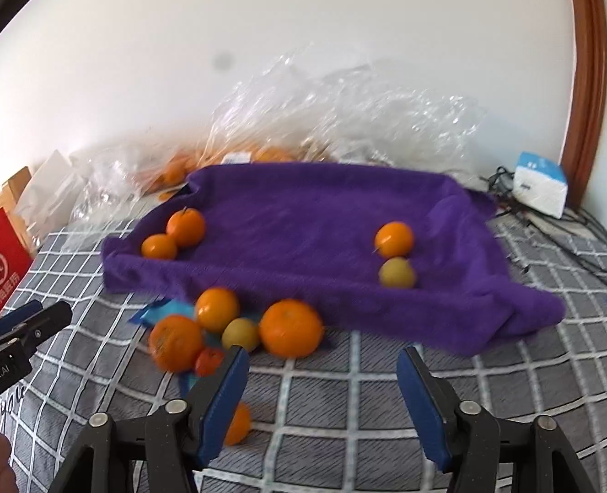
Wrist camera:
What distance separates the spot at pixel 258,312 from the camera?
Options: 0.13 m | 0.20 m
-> 0.20 m
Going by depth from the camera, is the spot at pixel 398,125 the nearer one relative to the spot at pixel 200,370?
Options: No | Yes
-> No
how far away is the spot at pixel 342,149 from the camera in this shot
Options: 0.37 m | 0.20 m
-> 0.37 m
